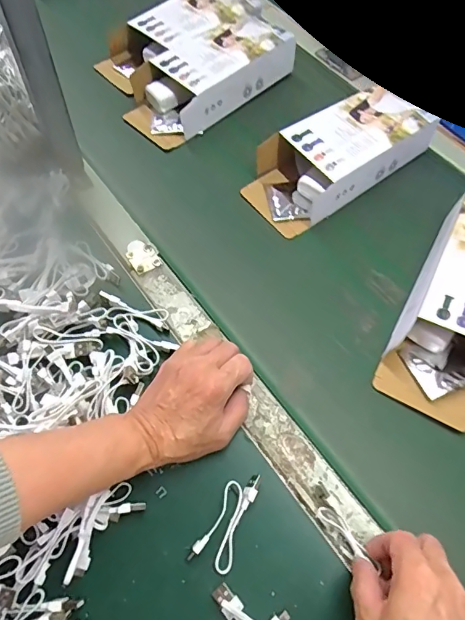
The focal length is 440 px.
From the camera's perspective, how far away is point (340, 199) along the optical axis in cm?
53.2

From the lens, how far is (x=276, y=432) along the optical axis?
0.41m

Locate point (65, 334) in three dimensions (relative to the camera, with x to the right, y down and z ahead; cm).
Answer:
(-16.3, 2.4, 43.1)

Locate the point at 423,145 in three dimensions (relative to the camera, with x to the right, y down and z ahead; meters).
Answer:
(0.248, -0.214, 0.573)

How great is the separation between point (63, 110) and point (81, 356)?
0.27 metres

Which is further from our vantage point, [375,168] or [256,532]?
[375,168]

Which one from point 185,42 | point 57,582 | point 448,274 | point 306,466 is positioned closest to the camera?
point 57,582

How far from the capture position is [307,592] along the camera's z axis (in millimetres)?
341

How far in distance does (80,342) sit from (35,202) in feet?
0.60

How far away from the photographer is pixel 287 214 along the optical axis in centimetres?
53.5

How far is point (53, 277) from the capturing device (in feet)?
1.49

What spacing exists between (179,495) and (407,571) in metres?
0.18

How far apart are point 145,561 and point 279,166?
456 millimetres

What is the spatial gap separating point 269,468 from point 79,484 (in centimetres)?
16.5

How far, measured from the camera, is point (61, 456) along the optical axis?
0.956 feet

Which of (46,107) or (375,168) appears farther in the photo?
(375,168)

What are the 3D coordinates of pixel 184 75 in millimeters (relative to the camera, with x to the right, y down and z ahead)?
(-63, -308, 580)

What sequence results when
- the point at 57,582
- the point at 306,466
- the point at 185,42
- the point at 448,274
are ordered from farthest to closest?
the point at 185,42
the point at 448,274
the point at 306,466
the point at 57,582

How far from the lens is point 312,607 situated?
1.107 feet

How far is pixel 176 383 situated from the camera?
0.38m

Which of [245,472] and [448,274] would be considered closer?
[245,472]

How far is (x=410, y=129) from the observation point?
1.778 ft
